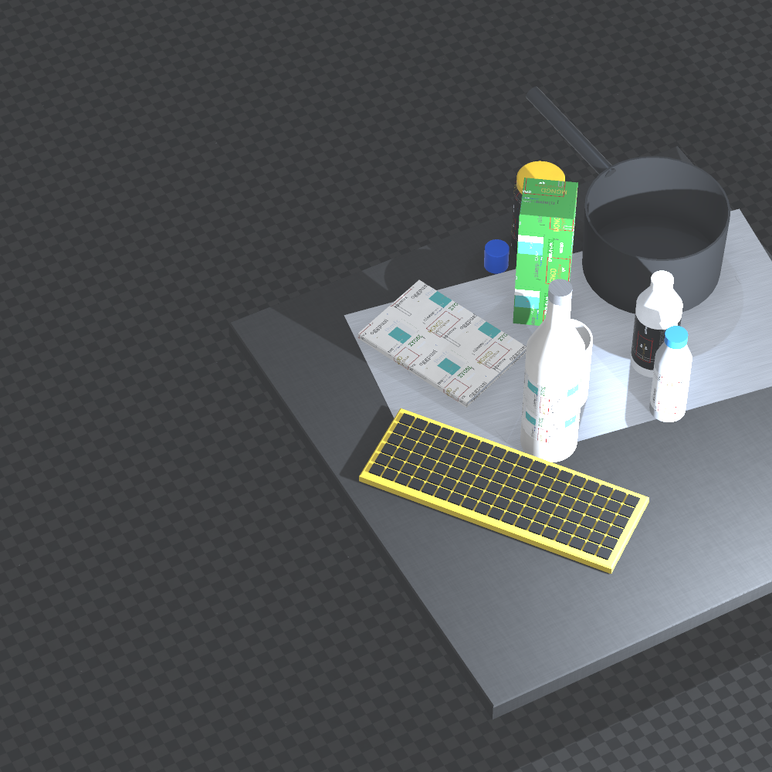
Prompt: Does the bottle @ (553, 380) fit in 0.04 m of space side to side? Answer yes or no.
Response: no

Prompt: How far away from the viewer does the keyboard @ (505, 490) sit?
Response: 3.97 m

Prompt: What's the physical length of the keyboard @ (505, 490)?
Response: 0.36 m

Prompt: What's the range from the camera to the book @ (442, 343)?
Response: 4.15 m

